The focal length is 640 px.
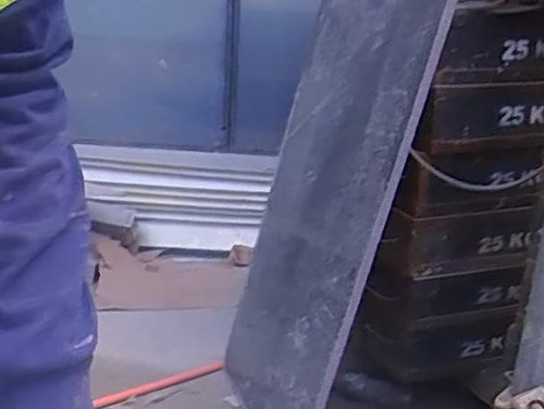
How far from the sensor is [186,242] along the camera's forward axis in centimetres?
257.0

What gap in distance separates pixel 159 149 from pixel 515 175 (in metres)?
1.805

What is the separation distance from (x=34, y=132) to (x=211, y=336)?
4.878ft

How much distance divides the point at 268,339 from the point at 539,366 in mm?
906

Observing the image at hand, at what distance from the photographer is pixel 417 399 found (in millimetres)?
1540

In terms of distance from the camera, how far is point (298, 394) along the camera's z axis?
127.7 centimetres

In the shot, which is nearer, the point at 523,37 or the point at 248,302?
the point at 523,37

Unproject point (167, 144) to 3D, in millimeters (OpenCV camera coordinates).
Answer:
(-467, -266, 2888)

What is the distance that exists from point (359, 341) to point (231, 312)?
396mm

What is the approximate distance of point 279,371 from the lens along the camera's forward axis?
1395mm

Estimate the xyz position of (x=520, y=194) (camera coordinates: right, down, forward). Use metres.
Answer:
(0.526, -0.021, 1.363)

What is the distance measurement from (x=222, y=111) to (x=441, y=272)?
1684mm

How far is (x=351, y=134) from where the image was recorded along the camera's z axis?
1.297 m

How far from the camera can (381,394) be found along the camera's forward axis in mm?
1581

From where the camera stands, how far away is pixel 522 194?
1.354 m

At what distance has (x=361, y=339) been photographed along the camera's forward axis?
1592mm

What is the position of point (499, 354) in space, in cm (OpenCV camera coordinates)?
(53.3, 35.1, 148.3)

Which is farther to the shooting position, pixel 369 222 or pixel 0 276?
pixel 369 222

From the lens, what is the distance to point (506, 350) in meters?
1.455

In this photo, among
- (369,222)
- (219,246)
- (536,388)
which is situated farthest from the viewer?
(219,246)

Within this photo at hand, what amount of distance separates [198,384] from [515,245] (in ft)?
2.840

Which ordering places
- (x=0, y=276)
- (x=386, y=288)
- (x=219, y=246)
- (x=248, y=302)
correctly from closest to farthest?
1. (x=0, y=276)
2. (x=386, y=288)
3. (x=248, y=302)
4. (x=219, y=246)

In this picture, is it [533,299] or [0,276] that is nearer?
[0,276]
